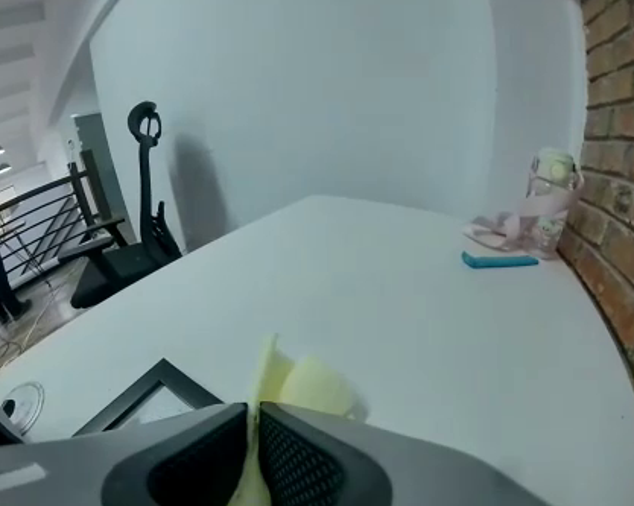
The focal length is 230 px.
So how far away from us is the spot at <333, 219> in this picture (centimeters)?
45.7 centimeters
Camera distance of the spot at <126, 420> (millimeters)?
88 millimeters
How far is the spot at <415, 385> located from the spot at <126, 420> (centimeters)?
20.3 centimeters
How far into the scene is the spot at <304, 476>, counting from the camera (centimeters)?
6.0 centimeters
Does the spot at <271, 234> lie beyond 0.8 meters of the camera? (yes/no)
no
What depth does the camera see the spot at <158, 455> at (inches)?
1.6 inches
